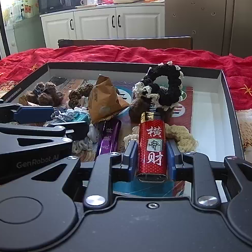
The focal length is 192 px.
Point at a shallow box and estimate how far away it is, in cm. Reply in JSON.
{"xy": [229, 101], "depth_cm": 21.4}
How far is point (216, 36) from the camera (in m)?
1.164
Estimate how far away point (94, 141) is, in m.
0.194
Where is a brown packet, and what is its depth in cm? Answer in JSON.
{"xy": [104, 100], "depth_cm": 19.9}
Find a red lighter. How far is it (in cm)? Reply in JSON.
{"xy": [153, 146], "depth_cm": 13.5}
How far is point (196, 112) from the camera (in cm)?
24.7
